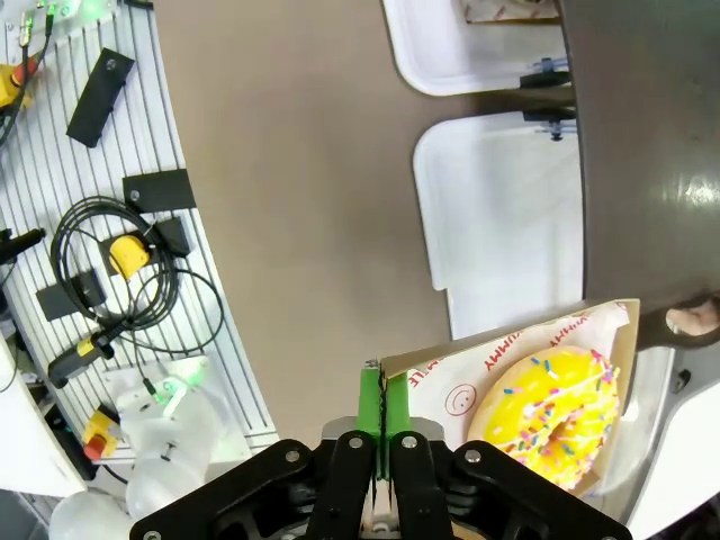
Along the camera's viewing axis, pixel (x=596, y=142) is 22.7 cm out.
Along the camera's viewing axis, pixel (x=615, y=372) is 17.6 cm out.
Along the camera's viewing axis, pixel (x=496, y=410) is 15.4 cm out.
